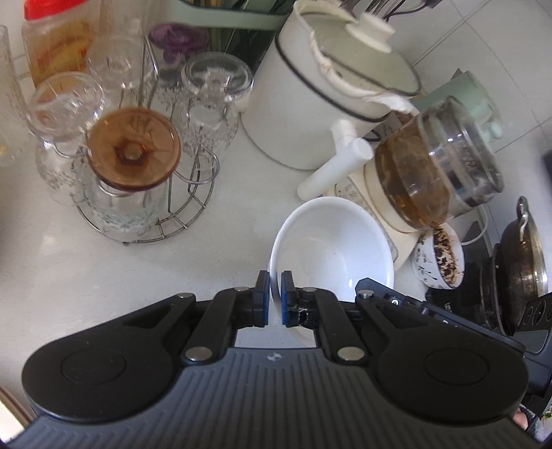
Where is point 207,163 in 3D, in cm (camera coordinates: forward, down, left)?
(29.8, -6.3, 8.1)

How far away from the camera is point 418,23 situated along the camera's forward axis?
0.474m

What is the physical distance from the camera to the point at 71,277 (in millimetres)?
191

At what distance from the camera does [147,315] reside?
76 mm

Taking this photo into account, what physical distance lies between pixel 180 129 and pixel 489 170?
0.345 meters

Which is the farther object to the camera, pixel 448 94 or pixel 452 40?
pixel 452 40

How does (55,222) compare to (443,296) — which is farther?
(443,296)

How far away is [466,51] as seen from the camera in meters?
0.530

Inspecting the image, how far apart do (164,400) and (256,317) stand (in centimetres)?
6.1

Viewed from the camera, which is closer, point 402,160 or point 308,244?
point 308,244

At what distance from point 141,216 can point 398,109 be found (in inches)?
9.93

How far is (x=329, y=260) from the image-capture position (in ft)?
0.713

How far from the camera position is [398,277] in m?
0.383

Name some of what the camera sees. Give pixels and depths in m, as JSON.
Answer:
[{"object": "rack", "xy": [166, 220], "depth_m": 0.250}]

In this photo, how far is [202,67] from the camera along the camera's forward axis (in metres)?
0.184

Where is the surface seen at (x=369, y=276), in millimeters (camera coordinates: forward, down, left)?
(209, 51, -81)

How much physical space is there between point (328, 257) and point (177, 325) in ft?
0.532

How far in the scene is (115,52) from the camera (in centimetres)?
15.0
